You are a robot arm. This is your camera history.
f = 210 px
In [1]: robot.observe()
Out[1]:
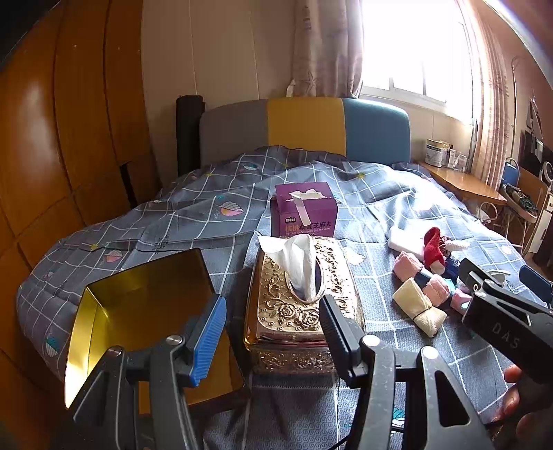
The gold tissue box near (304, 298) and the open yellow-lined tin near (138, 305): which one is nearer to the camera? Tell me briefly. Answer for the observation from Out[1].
It looks like the gold tissue box is nearer.
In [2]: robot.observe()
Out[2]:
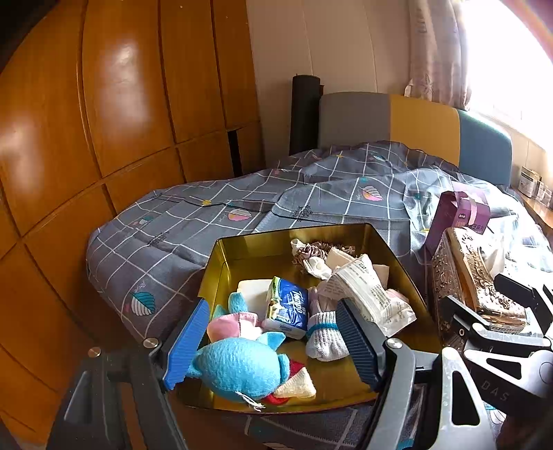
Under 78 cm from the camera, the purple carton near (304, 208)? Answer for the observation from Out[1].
Yes.
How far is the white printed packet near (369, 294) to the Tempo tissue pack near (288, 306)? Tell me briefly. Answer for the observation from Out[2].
Best guess: 9.6 cm.
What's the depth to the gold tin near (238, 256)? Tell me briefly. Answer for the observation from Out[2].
The camera is 38.3 cm from the gold tin near (238, 256).
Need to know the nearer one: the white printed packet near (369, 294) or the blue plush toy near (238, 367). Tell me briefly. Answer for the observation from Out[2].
the blue plush toy
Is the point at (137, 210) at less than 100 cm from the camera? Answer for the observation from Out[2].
Yes.
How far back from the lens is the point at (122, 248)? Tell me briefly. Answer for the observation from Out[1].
49.0 cm, roughly.
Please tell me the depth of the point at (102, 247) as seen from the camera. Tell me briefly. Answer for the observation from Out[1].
Around 50.2 cm.
